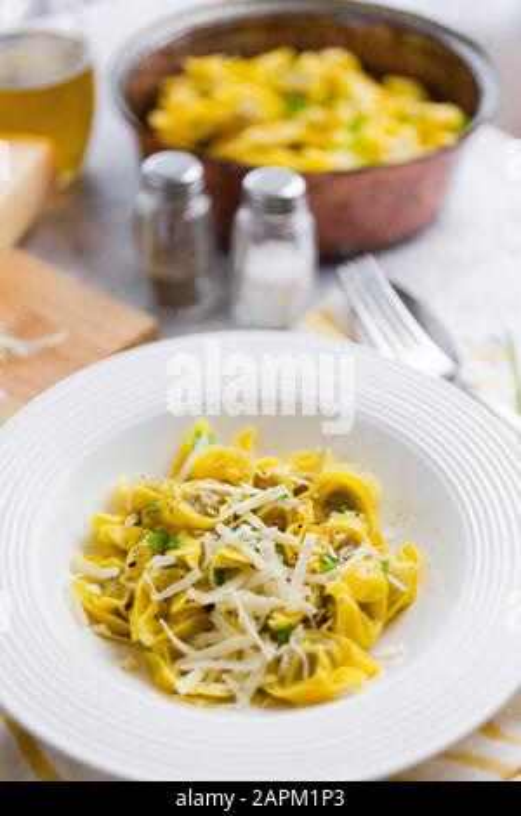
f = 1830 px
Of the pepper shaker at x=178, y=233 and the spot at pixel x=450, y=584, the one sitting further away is the pepper shaker at x=178, y=233.
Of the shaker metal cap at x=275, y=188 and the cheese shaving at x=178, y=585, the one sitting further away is the shaker metal cap.
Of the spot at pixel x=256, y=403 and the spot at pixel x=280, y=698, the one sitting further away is the spot at pixel x=256, y=403.
